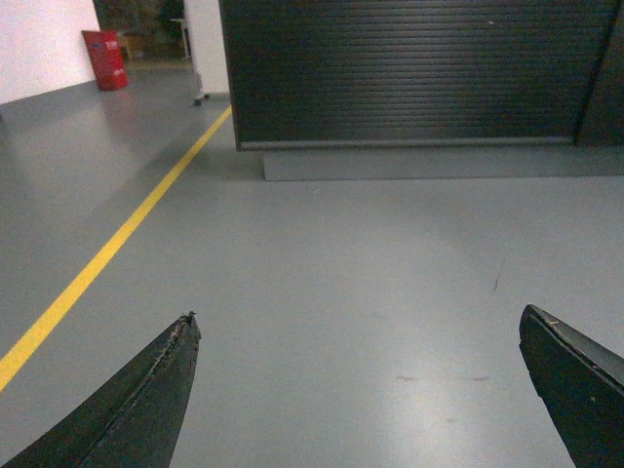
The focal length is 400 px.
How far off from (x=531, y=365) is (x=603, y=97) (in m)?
1.780

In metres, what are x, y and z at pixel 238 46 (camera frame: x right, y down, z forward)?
(-0.289, -0.684, 1.356)

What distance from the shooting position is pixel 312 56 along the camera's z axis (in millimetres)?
1366

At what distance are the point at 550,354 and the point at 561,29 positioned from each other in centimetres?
165.9

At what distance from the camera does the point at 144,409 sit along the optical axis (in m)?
0.075

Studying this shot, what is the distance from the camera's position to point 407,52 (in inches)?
53.65

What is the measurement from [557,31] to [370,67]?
25.46 inches

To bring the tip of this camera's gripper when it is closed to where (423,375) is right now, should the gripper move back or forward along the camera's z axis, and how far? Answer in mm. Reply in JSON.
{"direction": "forward", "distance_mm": 687}

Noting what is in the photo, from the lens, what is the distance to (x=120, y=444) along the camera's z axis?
0.227 feet

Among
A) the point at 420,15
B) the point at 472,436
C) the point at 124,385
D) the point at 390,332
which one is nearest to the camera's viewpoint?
the point at 124,385

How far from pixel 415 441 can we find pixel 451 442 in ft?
0.201

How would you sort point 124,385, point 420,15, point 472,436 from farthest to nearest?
1. point 420,15
2. point 472,436
3. point 124,385

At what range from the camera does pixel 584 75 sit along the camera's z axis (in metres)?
1.418

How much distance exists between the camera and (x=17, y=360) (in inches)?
33.35

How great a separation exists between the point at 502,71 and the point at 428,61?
276mm

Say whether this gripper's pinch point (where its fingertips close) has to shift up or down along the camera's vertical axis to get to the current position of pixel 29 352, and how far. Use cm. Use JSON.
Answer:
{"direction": "down", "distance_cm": 22.2}

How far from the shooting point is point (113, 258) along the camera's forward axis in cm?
119.2

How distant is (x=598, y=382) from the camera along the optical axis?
0.073 meters

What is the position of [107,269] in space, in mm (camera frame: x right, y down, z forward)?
(-626, 79, 1144)

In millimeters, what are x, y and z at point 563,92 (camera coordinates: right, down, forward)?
(896, -561, 1445)

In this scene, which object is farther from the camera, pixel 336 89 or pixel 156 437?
pixel 336 89

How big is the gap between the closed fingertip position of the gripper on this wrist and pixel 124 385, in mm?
53

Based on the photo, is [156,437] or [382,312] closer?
[156,437]

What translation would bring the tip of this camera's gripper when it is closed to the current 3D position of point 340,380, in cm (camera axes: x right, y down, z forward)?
(3.0, 25.3, 68.1)

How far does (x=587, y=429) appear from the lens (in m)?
0.078

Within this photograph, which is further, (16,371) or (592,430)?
(16,371)

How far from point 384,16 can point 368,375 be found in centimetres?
115.8
